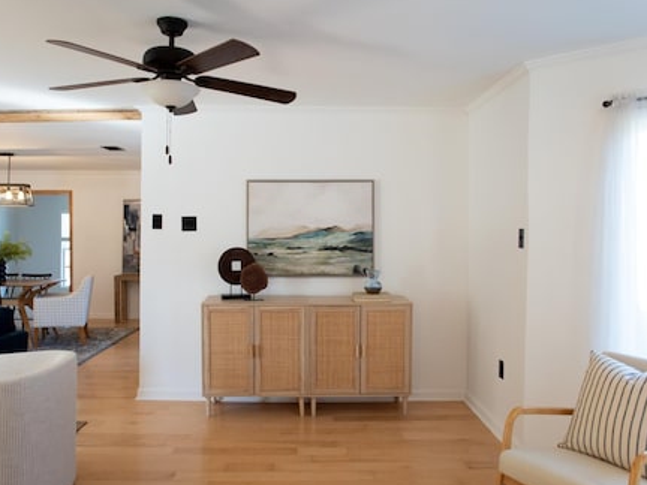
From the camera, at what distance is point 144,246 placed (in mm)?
4114

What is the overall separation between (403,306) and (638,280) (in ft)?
5.09

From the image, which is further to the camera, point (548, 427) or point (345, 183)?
point (345, 183)

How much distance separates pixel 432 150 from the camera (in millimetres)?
4314

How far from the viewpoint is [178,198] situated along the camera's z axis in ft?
13.6

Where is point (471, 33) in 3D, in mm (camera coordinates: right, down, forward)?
(781, -1116, 2705)

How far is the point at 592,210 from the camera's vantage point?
9.84 feet

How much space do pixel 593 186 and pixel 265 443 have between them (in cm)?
260

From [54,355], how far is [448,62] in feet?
9.54

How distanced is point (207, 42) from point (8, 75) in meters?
1.58

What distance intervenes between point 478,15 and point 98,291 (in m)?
6.93

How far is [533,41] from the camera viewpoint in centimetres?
283

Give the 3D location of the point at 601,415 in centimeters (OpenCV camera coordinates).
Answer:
(123, 77, 232)

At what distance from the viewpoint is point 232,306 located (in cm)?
377

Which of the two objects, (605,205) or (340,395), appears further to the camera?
(340,395)

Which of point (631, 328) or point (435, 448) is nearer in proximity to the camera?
point (631, 328)

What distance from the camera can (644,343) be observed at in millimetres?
2827

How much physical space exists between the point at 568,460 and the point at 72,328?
674 centimetres

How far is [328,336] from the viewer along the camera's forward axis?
3852 millimetres

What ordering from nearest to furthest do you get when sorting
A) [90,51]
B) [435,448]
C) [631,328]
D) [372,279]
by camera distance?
[90,51], [631,328], [435,448], [372,279]

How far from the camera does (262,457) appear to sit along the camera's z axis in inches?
123

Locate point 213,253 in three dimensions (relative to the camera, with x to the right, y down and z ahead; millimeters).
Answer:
(-945, 96, 4183)

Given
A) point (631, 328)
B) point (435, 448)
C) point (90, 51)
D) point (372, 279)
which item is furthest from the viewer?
point (372, 279)
